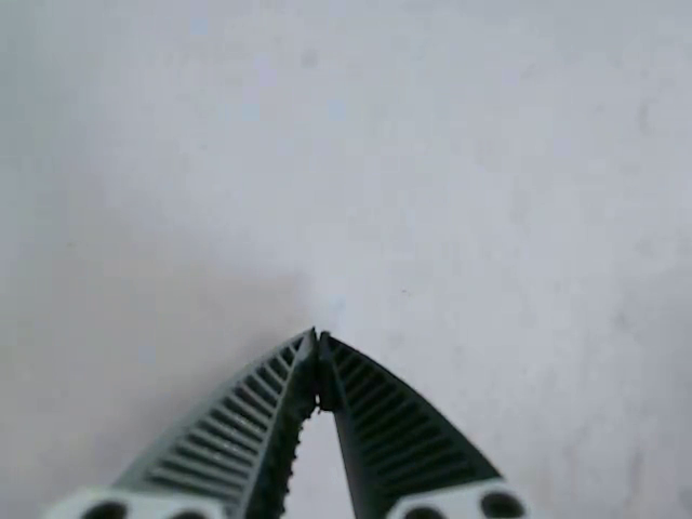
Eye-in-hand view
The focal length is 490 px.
Q1. Say whether the spot at pixel [521, 461] is located less than 4 inches from the camera that shot this. Reply YES or NO.
A1. NO

Q2. Between the spot at pixel [396, 450] and the spot at pixel [144, 168], how far is it?
A2. That's roughly 4.6 inches.

Q3. Less than 6 inches between the lens and the spot at pixel [396, 450]? Reply YES or NO.
A3. YES

Q4. Determine the distance from the spot at pixel [140, 69] to the spot at pixel [84, 333].
A4. Straight line: 3.4 inches.

Q5. Estimate the distance that separates the spot at pixel [521, 461] and the spot at pixel [152, 257].
A5. About 5.0 inches apart.

Q6. What depth would a depth sensor at the camera report for the spot at pixel [144, 168]?
A6. Approximately 6.1 inches.

